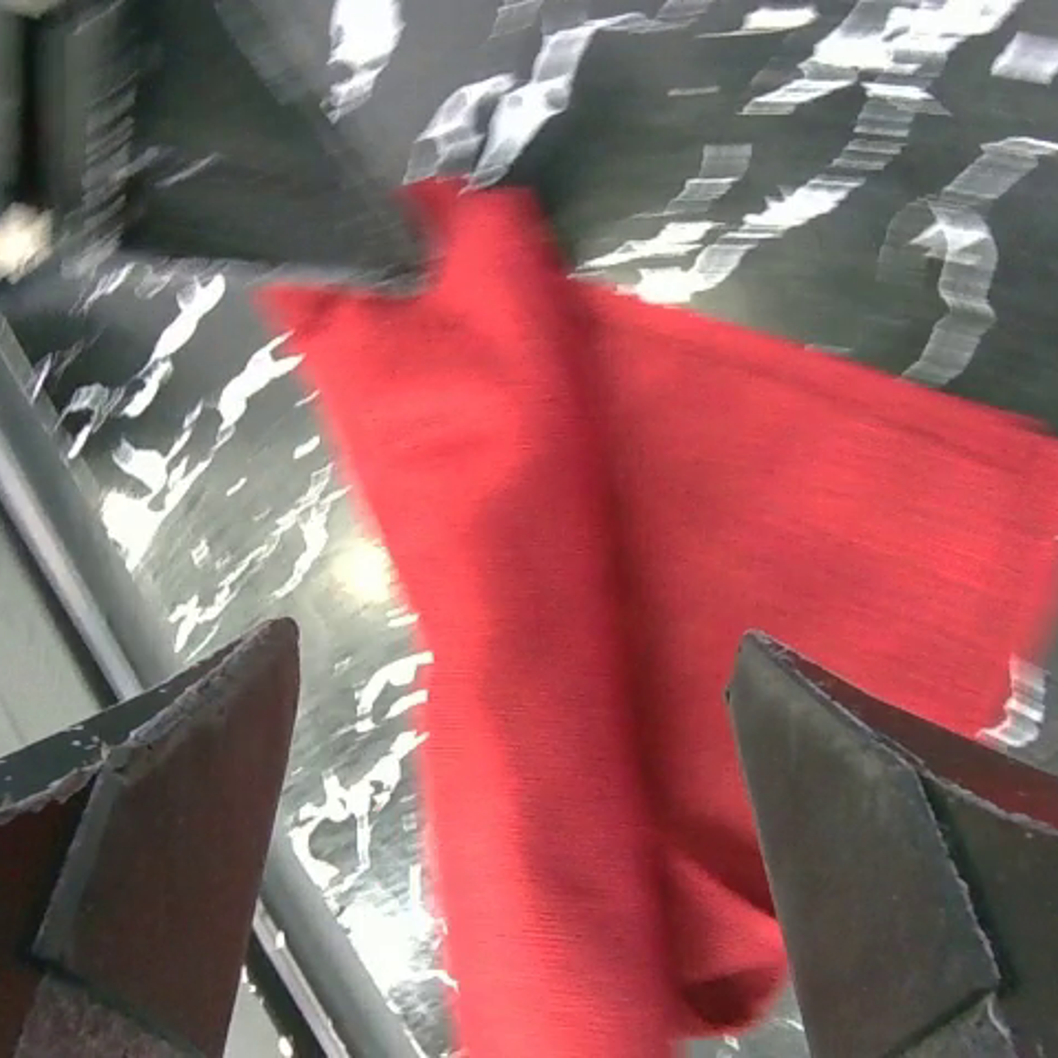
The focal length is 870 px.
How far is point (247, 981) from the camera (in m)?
0.283
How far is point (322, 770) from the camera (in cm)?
27.1
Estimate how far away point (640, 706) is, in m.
0.224
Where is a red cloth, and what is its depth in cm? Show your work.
Location: (609, 483)
Edge pixels: (447, 937), (718, 324)
Span in pixels = sqrt((718 - 447)^2 + (937 - 324)^2) = 670 px
True span ≈ 16.7 cm
Depth = focal length * true span / span in pixels = 870 * 16.7 / 670 = 21.7 cm
